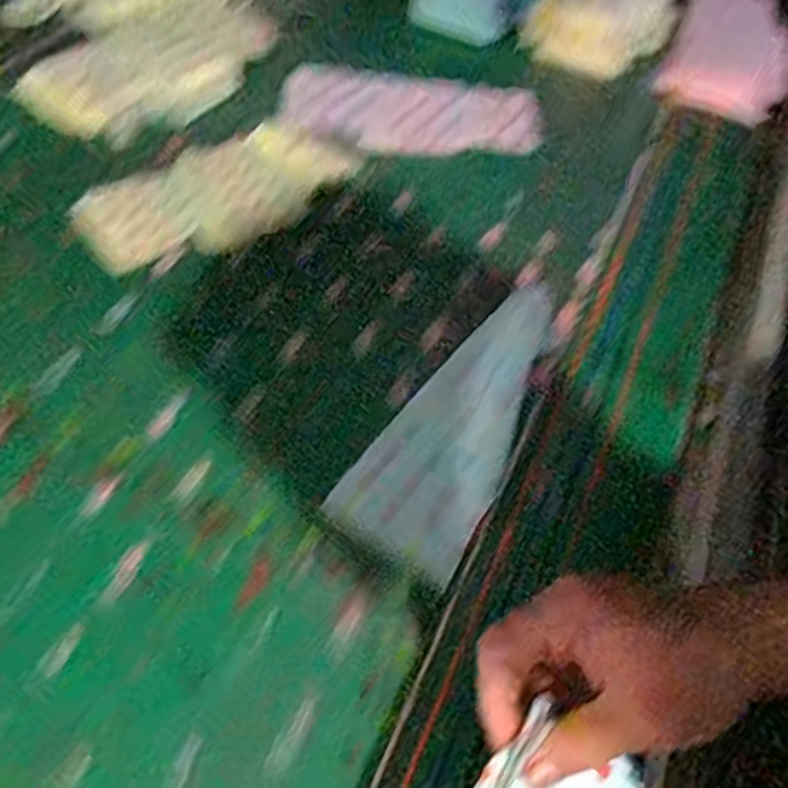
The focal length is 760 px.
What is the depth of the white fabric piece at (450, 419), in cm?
62.7
